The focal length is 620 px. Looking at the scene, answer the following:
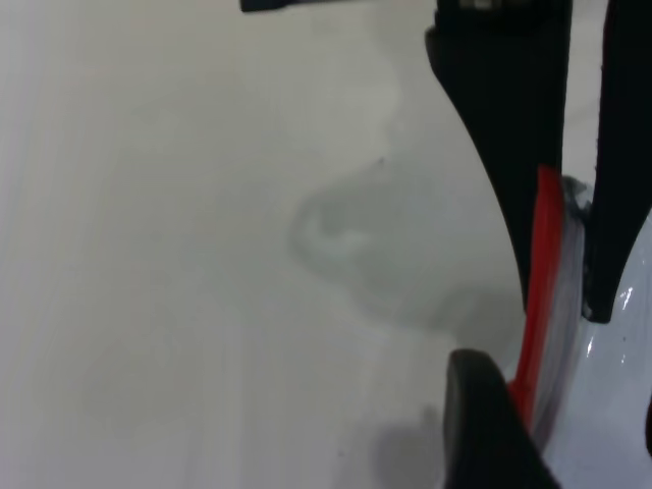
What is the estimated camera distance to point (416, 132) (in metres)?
0.308

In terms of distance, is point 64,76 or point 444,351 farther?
point 64,76

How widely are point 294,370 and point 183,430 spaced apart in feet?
0.185

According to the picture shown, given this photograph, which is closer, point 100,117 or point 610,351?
point 610,351

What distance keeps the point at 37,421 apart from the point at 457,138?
24.1 cm

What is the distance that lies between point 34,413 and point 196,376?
81 mm

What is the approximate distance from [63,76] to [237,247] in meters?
0.157

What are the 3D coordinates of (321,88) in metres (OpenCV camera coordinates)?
(-0.006, -0.086, 0.327)

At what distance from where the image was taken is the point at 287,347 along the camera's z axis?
284 mm

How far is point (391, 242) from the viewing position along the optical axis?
0.955 feet

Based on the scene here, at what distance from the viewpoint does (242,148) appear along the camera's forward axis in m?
0.324

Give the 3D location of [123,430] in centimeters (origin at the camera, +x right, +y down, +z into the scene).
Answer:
(-9.5, 8.1, 28.6)

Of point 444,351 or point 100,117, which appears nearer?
point 444,351

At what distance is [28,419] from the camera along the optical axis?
29.7cm

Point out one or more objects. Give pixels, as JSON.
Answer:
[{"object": "red zipper", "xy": [548, 233]}]

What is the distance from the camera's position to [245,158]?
0.322 metres

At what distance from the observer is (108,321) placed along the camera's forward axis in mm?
306

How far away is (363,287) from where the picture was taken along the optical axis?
28.7 centimetres
